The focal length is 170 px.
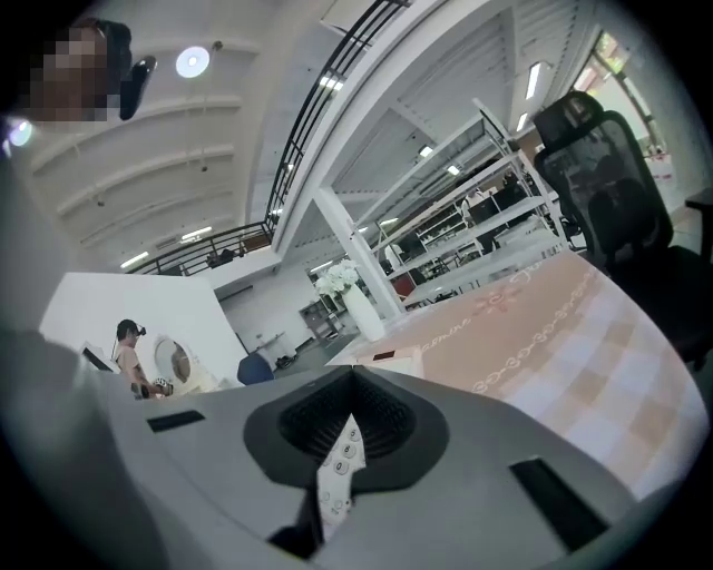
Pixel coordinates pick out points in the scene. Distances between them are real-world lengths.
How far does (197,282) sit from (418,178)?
3174mm

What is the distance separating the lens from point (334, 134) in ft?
5.388

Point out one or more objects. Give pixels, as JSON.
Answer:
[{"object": "person", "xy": [130, 362]}, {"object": "keypad", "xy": [341, 464]}]

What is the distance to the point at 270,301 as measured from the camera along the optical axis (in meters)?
4.776

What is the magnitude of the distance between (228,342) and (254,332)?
2.766 meters

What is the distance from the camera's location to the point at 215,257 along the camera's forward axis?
3649 millimetres

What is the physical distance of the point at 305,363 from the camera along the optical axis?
3482 millimetres

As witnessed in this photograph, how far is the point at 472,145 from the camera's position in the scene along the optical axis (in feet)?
4.253

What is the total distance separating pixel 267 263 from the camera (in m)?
4.024

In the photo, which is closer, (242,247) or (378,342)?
(378,342)

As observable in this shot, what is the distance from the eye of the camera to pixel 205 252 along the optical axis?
3664mm

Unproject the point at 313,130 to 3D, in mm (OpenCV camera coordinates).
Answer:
(-684, -2557, 2187)

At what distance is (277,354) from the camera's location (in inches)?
173.61

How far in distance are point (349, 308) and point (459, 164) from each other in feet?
18.219

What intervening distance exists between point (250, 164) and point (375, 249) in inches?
180.89

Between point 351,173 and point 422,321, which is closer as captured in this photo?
point 422,321

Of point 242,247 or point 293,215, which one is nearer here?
point 293,215

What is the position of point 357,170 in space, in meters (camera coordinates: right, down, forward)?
(0.046, -2.046, 2.710)
